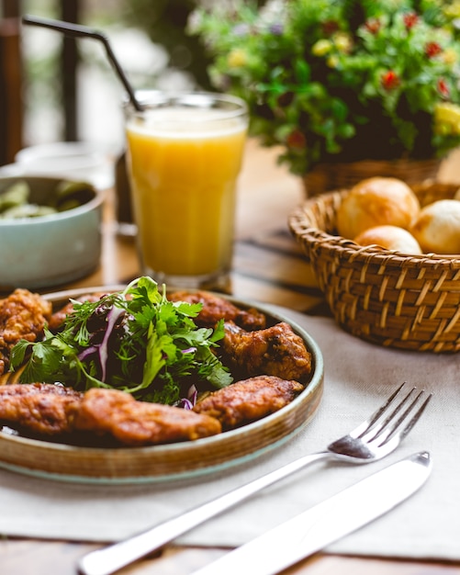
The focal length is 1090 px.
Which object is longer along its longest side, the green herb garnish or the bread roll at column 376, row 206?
the green herb garnish
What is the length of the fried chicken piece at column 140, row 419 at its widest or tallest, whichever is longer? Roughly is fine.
approx. 3 inches
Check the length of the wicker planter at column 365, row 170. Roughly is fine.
approx. 5 inches
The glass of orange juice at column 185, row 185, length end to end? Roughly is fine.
approx. 6 inches
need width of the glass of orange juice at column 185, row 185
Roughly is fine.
approx. 3 inches
